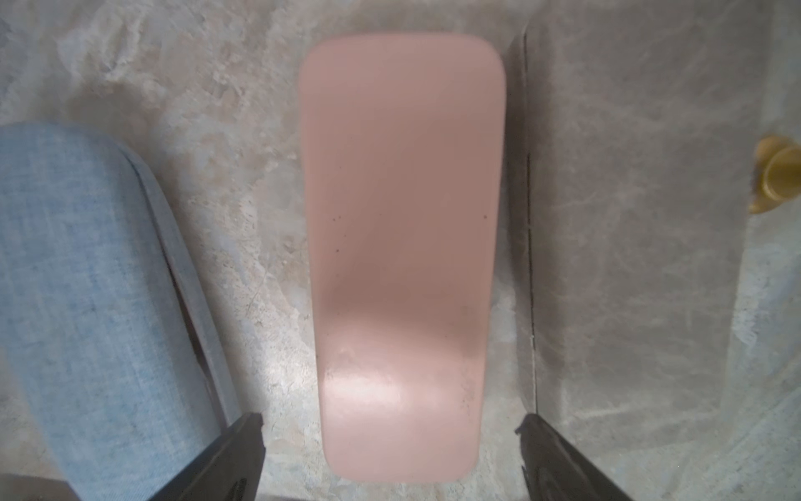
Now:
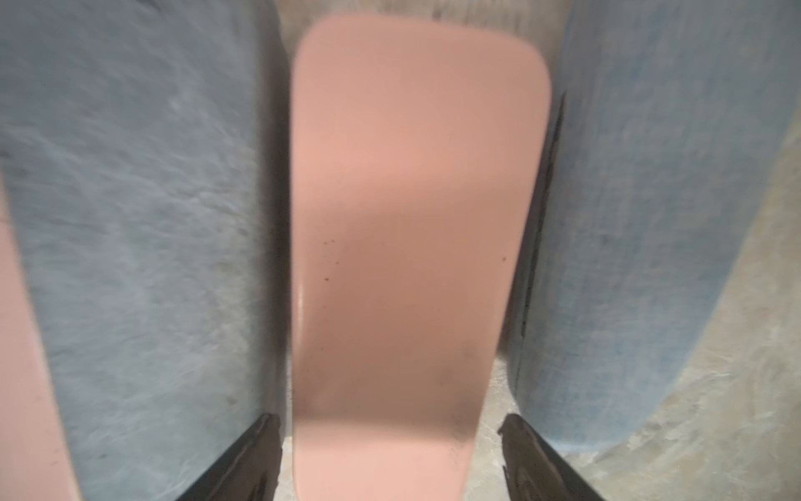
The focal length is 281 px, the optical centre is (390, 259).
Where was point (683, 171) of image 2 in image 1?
out of view
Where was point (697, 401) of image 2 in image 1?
out of view
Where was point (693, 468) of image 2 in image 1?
out of view
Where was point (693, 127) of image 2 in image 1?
out of view
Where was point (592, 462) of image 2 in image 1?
out of view
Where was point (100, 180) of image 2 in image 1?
out of view
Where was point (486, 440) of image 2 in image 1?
out of view
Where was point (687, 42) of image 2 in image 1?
out of view
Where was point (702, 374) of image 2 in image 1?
out of view
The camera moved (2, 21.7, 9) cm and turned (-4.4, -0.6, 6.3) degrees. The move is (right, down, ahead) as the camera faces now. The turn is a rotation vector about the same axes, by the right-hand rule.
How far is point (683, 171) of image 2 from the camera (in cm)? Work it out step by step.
Match in image 1: out of view, so can't triangulate
Depth ≈ 7.3 cm
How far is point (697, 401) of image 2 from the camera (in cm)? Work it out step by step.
Match in image 1: out of view, so can't triangulate
Depth ≈ 13.9 cm
